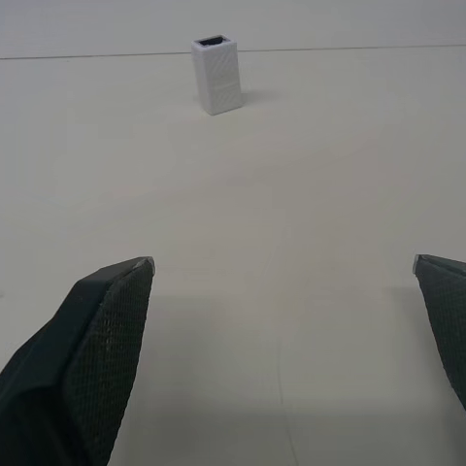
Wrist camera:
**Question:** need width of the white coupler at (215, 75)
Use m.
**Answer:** 0.023 metres

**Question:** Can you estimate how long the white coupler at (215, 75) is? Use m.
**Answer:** 0.037 metres

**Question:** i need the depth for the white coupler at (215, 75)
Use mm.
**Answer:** 194 millimetres

